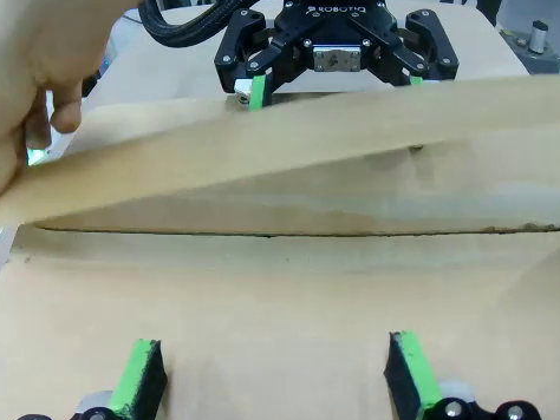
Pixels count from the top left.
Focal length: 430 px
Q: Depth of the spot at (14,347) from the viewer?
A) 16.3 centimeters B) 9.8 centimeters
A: A) 16.3 centimeters
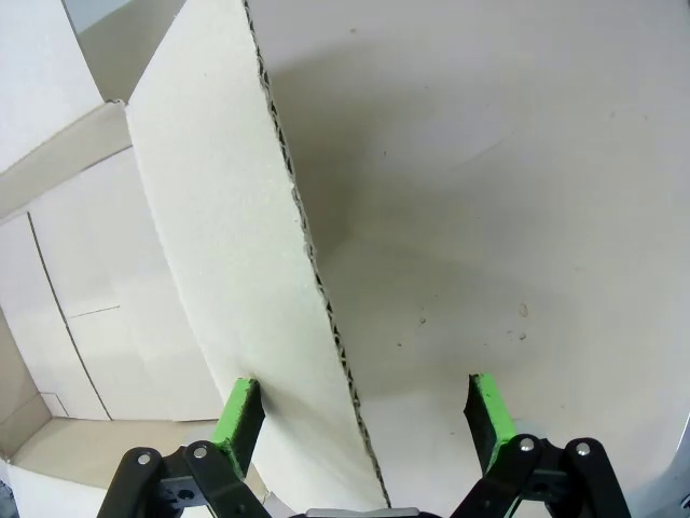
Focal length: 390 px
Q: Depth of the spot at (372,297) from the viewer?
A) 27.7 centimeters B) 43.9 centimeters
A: A) 27.7 centimeters
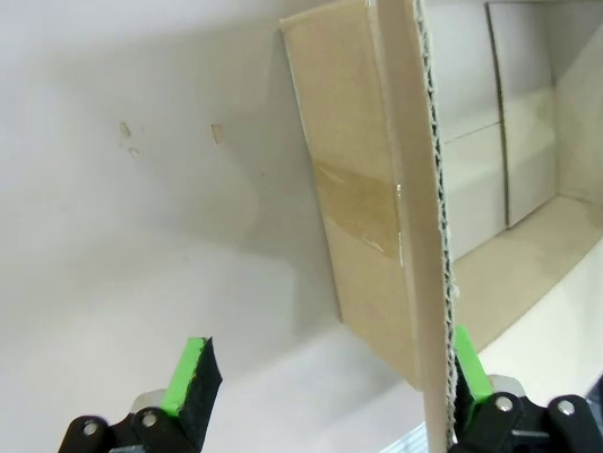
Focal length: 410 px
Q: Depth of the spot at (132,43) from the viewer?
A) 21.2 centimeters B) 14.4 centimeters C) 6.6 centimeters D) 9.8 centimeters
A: A) 21.2 centimeters
